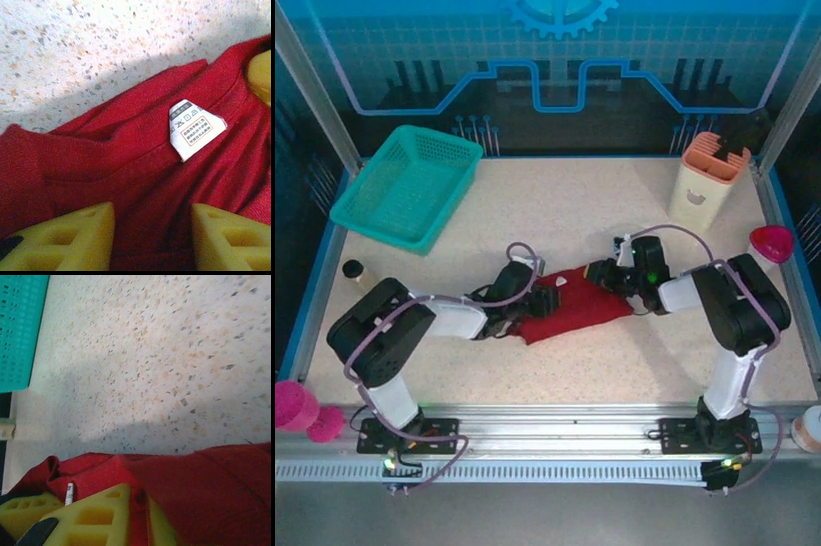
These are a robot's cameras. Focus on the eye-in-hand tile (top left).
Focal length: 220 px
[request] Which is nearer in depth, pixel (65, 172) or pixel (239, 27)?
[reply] Pixel (65, 172)
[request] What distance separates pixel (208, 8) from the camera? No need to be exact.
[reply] 7 inches
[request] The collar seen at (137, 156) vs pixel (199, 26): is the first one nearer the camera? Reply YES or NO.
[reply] YES
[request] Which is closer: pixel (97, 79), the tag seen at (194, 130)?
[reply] The tag seen at (194, 130)
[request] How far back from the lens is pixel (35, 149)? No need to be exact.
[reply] 3 inches
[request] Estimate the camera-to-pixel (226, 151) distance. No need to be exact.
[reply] 4 inches
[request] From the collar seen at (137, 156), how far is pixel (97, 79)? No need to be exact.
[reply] 2 inches
